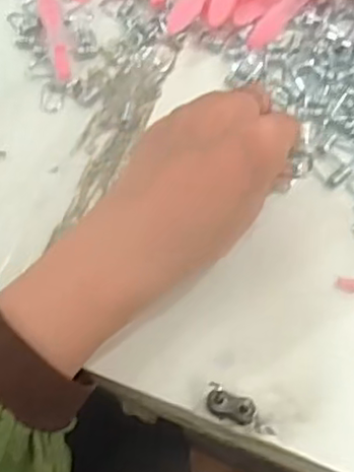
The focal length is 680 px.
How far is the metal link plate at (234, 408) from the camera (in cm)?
32.8
